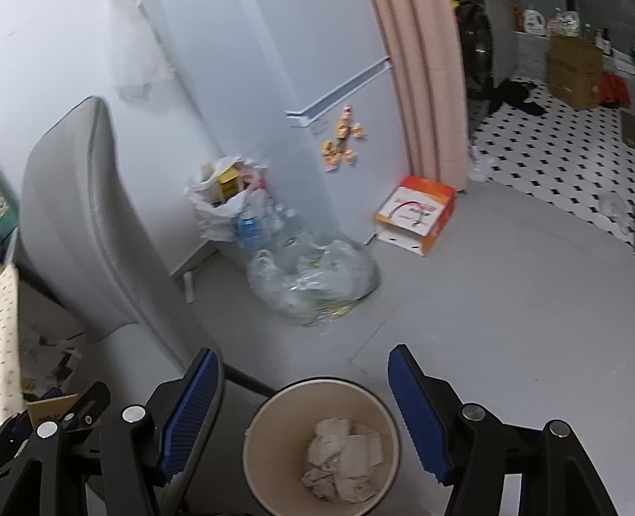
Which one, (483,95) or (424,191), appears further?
(483,95)

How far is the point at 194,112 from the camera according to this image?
1053mm

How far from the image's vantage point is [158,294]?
1.293 ft

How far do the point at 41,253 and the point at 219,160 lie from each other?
0.74 m

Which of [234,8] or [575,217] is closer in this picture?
[234,8]

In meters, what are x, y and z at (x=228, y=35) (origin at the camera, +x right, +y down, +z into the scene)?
(-0.212, -0.553, 0.633)

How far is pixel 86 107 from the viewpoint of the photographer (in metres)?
0.31

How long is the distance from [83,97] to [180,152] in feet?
1.45

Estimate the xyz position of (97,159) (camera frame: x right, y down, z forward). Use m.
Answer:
(-0.263, -0.122, 0.308)

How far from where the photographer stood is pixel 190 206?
1.22 metres

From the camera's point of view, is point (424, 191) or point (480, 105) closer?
point (424, 191)

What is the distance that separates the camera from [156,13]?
0.67 metres

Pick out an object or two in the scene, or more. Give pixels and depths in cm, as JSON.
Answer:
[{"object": "wastebasket", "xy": [265, 452], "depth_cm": 47.1}]

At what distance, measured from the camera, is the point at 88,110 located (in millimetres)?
310

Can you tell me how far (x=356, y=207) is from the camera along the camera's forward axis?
3.376ft

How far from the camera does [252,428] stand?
450 mm

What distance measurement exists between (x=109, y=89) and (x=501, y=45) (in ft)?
6.83

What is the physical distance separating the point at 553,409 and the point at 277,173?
110.2 centimetres
